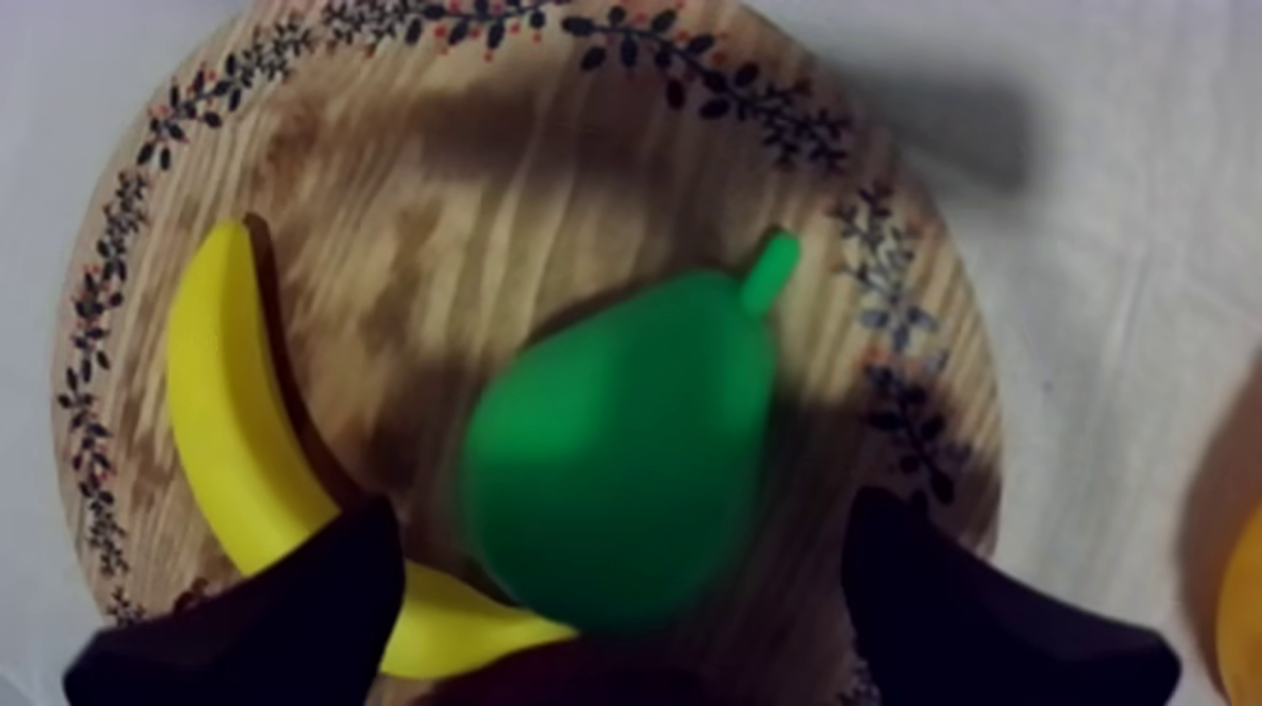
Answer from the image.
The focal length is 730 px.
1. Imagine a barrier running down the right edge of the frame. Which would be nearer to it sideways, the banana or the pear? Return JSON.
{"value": "the pear"}
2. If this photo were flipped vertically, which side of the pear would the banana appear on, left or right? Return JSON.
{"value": "left"}
